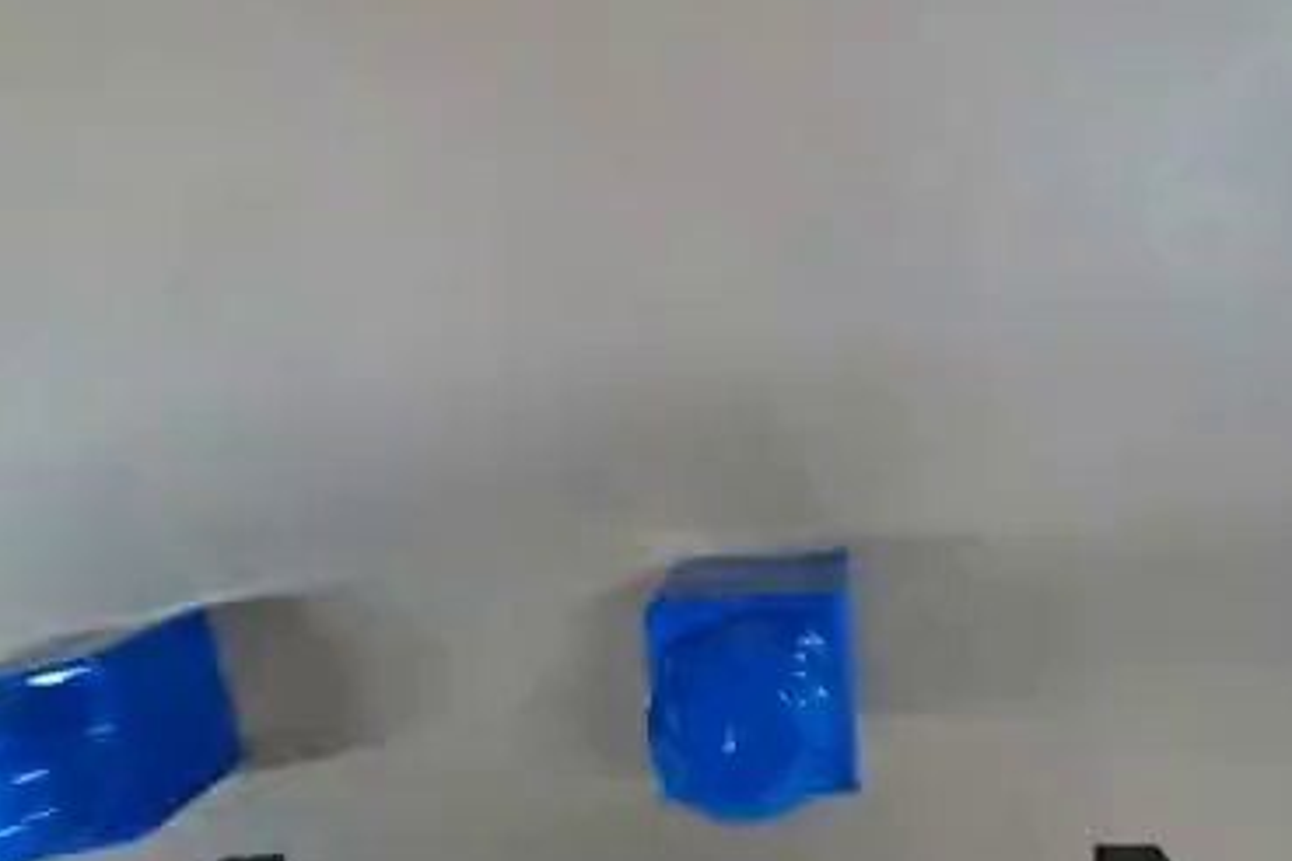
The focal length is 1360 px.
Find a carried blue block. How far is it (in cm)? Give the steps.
Position in the image: (751, 719)
Endpoints: (653, 694), (852, 682)
Apparent span = sqrt((852 - 653)^2 + (694 - 682)^2) = 199 px
Physical span: about 3.4 cm
Depth = focal length * physical span / apparent span = 1360 * 3.4 / 199 = 23.2 cm
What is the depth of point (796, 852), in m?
0.27
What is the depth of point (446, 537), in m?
0.27
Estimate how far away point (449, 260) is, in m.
0.27
